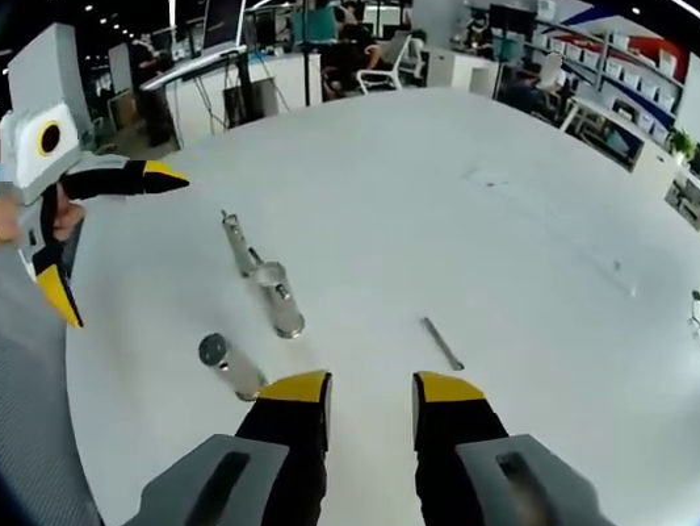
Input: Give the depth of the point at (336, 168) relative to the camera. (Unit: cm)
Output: roughly 38.4 centimeters
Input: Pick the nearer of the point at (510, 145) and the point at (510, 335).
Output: the point at (510, 335)
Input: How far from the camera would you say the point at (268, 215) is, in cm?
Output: roughly 31.3 centimeters
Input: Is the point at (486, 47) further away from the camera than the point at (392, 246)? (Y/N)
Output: Y
